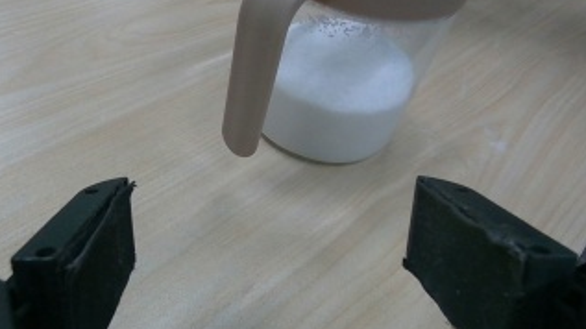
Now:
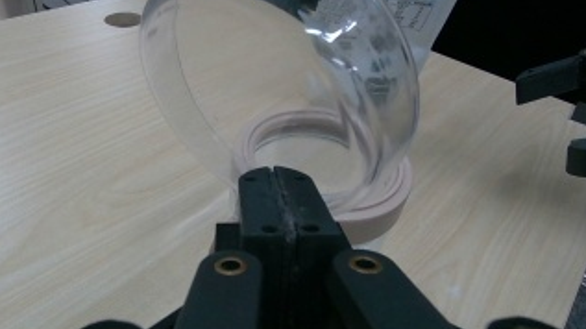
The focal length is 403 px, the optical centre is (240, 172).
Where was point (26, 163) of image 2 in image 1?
[33, 2]
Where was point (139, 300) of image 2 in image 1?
[153, 125]
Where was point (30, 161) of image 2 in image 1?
[37, 1]
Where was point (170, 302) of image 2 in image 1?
[187, 129]
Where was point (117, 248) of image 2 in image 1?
[130, 80]
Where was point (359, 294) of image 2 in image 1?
on the gripper
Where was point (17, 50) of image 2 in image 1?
out of view
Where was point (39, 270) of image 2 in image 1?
[45, 92]
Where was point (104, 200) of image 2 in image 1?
[117, 39]
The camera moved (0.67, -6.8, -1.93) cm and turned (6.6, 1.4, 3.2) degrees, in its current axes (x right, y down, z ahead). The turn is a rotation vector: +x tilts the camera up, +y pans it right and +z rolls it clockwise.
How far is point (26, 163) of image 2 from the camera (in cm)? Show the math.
In image 1: (33, 2)
Lens distortion: small
With the camera's turn undone = (33, 2) rotated by (-6.6, -1.4, -3.2) degrees = (21, 64)
Shift in y = 64 − 163 = -99 px
Pixels from centre = 64 − 172 = -108 px
Depth = (focal length × move down − pixels from centre × move ahead) ÷ shift = (403 × (-6.8) − (-108) × (-1.93)) ÷ (-99) = (-2740.4 − 208.44) ÷ (-99) = -2948.84 ÷ (-99) = 29.8 cm
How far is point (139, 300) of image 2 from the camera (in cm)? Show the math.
In image 1: (153, 125)
Lens distortion: small
With the camera's turn undone = (153, 125) rotated by (-6.6, -1.4, -3.2) degrees = (142, 177)
Shift in y = 177 − 300 = -123 px
Pixels from centre = 177 − 172 = 5 px
Depth = (focal length × move down − pixels from centre × move ahead) ÷ shift = (403 × (-6.8) − 5 × (-1.93)) ÷ (-123) = (-2740.4 − (-9.65)) ÷ (-123) = -2730.75 ÷ (-123) = 22.2 cm
